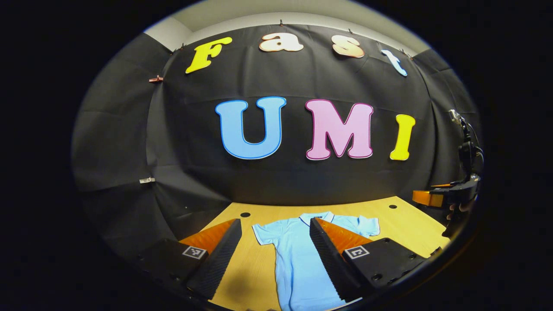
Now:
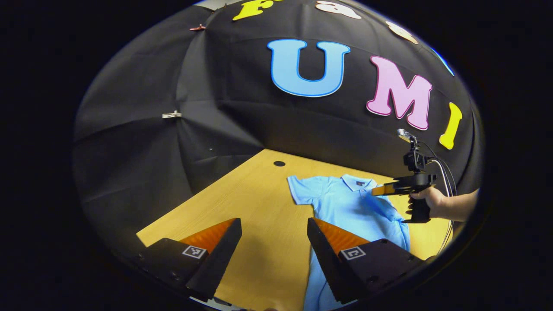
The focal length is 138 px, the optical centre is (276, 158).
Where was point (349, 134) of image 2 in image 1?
[297, 181]
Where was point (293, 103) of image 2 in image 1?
[245, 164]
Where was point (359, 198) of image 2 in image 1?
hidden
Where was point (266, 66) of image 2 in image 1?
[217, 133]
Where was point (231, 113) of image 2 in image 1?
[197, 176]
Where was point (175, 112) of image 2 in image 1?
[149, 177]
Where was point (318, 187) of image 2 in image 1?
[278, 229]
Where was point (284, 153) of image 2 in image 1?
[249, 204]
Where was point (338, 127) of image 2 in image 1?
[287, 177]
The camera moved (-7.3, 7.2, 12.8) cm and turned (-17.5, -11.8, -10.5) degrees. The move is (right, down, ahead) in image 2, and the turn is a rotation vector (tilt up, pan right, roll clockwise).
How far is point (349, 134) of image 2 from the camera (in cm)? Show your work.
Same point in image 1: (297, 181)
Lens distortion: too large to triangulate
Depth by eye ≈ 51.2 cm
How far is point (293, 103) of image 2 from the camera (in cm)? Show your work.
Same point in image 1: (245, 164)
Lens distortion: too large to triangulate
Depth by eye ≈ 52.1 cm
